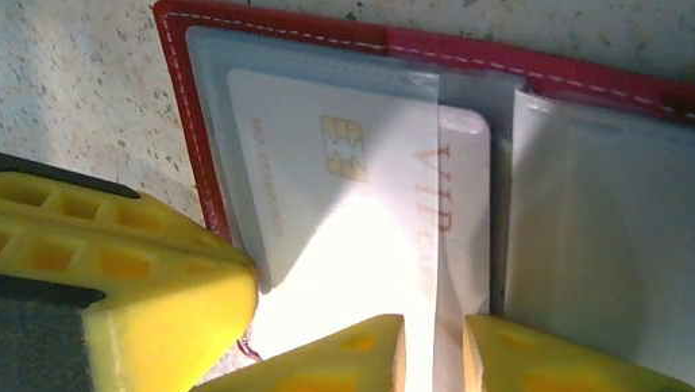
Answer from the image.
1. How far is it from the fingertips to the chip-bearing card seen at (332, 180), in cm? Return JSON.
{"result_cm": 3.4}
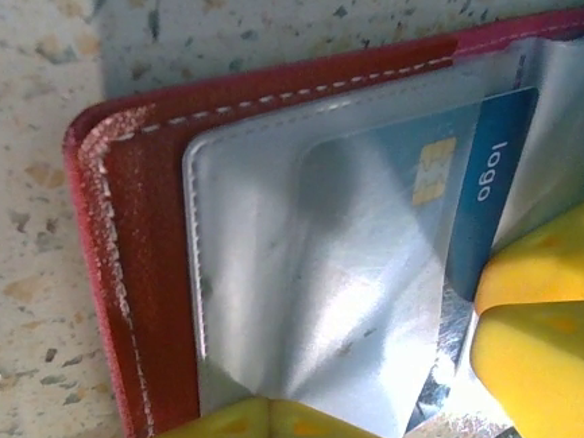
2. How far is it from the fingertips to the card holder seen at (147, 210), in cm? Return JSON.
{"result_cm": 5.0}
